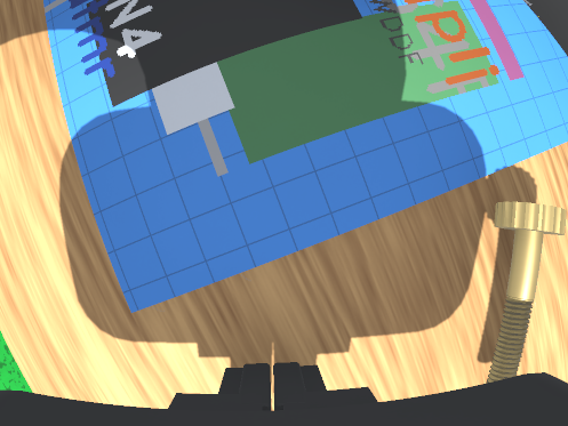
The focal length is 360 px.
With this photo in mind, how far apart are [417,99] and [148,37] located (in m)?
0.10

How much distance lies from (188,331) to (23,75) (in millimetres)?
128

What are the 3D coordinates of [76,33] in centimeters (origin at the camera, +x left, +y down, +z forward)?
(8.4, -7.6, 11.7)

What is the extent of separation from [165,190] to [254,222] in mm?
33

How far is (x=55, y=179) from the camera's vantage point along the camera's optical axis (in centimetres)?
11.8

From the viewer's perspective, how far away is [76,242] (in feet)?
0.39

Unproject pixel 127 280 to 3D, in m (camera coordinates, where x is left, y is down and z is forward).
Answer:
(0.056, 0.024, 0.118)

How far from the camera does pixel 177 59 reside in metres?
0.12

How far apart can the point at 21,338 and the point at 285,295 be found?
114 millimetres

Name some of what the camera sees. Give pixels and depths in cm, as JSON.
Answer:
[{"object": "bolt", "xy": [521, 276], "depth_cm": 10.7}]

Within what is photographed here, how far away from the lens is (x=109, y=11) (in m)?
0.12

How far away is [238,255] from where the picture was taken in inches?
4.72

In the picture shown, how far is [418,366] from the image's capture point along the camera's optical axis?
0.406ft

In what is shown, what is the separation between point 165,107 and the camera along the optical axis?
0.12m

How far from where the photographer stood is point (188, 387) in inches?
4.70
